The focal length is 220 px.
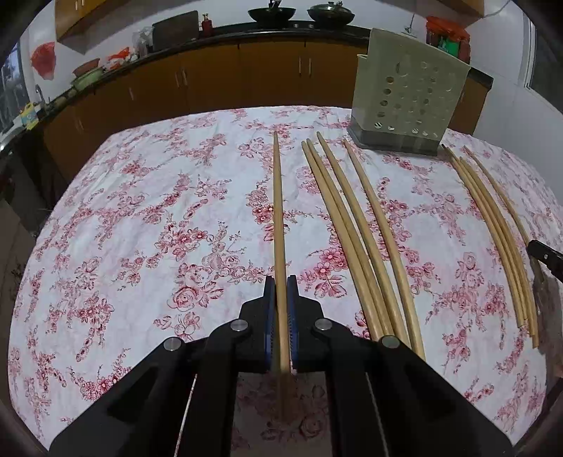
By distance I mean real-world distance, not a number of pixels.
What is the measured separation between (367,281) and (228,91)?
4.459 feet

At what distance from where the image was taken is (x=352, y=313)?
11.7 centimetres

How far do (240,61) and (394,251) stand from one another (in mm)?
1308

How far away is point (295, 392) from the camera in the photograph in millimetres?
90

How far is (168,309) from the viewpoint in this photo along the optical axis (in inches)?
4.61

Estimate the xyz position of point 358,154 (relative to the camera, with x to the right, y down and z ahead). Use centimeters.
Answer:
(8.5, -8.0, 21.8)

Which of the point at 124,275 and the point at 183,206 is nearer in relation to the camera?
the point at 124,275

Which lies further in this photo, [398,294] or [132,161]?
[132,161]

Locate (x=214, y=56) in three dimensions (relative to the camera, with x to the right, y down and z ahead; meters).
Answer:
(-0.380, -0.986, 0.911)

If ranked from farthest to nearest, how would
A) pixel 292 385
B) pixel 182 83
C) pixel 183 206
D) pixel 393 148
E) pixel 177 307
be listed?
pixel 182 83
pixel 393 148
pixel 183 206
pixel 177 307
pixel 292 385

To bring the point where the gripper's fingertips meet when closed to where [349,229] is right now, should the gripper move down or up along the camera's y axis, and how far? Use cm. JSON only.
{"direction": "up", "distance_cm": 3.4}

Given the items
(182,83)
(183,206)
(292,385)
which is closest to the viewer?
(292,385)

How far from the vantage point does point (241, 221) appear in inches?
6.32

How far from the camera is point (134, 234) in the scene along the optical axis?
153mm

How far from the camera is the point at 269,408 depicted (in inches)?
3.30

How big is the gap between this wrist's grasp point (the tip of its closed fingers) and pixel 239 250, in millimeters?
37

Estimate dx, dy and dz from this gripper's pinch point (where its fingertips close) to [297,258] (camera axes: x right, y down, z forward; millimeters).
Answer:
(11, -15, 11)

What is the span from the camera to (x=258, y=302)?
93 millimetres

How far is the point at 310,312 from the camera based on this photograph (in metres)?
0.086

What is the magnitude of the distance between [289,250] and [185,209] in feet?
0.306

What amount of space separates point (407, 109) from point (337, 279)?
0.655 ft

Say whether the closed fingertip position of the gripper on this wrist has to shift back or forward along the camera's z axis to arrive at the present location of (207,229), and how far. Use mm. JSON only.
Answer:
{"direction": "forward", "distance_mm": 25}

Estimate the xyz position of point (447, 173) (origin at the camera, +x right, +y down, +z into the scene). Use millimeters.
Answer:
(207, -68, 206)

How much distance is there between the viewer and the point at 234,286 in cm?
12.9

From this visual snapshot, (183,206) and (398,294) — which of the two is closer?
(398,294)

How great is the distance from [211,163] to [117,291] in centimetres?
15.0

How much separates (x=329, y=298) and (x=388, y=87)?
204 millimetres
